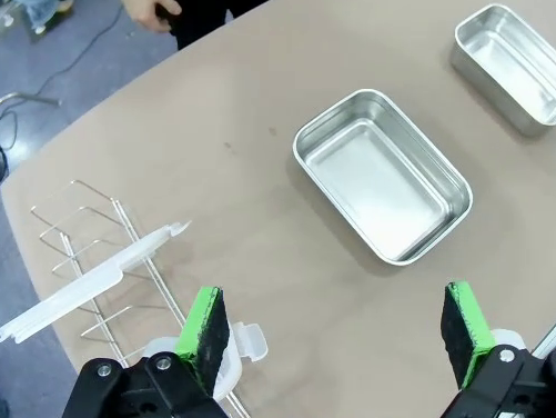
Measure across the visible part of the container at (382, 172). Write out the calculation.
True size ≈ 12.7 cm
Edge pixels: (340, 211), (425, 137)
Size in the image = sqrt((425 - 340)^2 + (211 - 137)^2) = 113 px
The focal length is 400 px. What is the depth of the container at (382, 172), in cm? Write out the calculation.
Depth = focal length * true size / size in the image = 400 * 12.7 / 113 = 45.0 cm
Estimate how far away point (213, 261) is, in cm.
43.3
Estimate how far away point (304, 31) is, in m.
0.545
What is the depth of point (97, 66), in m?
1.579
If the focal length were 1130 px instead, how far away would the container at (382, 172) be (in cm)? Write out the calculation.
Depth = focal length * true size / size in the image = 1130 * 12.7 / 113 = 127.0 cm
